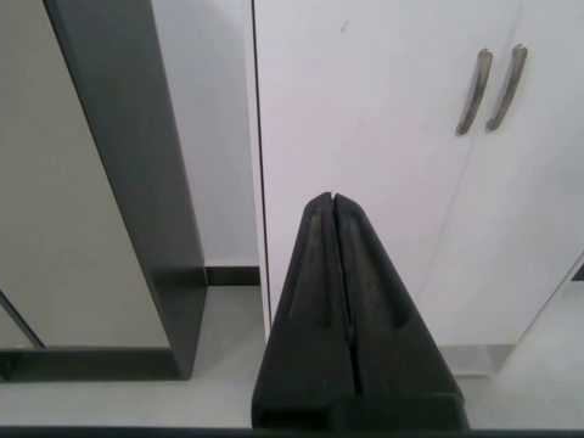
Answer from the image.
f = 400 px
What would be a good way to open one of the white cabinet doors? Grip its handle firmly and pull it gently outward, leaving room for the door to swing.
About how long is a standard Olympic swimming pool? A standard Olympic swimming pool is 50 metres long.
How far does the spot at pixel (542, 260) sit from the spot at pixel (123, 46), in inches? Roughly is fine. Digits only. 26
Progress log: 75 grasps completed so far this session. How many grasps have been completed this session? 75 grasps
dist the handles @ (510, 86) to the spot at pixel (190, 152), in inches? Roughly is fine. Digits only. 23
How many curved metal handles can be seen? Two curved metal handles can be seen.
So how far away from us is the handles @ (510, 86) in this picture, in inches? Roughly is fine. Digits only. 16
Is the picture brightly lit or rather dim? It is rather dim, with soft, greyish light.
